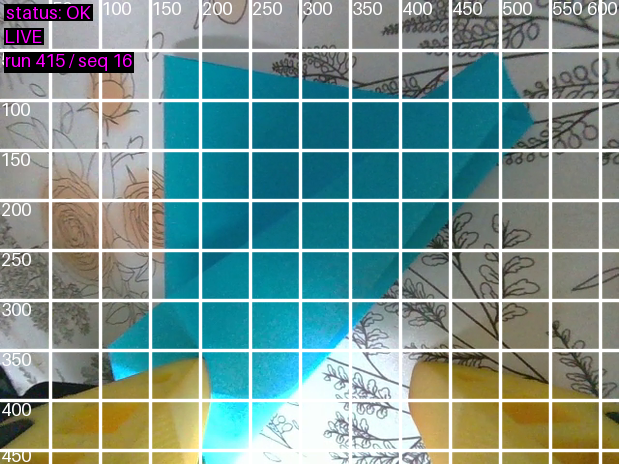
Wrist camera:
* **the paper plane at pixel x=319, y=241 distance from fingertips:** 36 mm.
